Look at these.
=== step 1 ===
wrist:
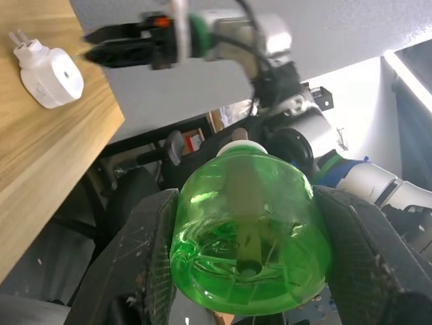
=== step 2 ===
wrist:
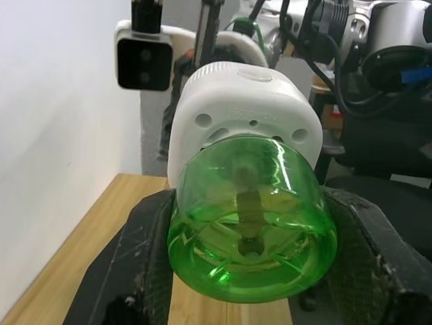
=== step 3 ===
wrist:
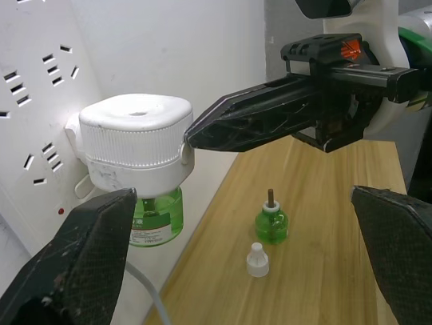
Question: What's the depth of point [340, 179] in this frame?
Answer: approximately 515 mm

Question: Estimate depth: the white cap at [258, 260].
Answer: approximately 359 mm

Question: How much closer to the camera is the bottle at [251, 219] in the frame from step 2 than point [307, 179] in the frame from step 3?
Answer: 456 mm

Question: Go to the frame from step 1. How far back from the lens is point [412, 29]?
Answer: approximately 867 mm

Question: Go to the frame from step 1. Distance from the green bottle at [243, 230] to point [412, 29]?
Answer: approximately 1032 mm

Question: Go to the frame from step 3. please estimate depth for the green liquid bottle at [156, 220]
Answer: approximately 173 mm

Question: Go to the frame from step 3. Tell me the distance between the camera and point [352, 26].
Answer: approximately 166 mm

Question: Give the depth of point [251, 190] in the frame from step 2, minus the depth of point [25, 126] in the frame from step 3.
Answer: -82 mm

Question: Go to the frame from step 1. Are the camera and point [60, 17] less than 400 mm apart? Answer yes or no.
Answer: no

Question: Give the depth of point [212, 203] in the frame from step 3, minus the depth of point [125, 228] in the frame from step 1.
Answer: 425 mm

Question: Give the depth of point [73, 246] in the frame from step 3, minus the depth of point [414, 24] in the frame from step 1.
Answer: -790 mm

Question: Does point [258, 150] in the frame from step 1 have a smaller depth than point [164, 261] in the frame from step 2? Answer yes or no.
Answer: no

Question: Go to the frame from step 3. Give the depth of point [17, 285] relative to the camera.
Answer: approximately 60 mm

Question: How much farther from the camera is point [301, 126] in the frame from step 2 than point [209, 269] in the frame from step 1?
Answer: 21 mm

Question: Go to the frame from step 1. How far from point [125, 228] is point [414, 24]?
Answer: approximately 1042 mm

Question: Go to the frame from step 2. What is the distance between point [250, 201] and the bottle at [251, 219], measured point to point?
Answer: approximately 4 mm

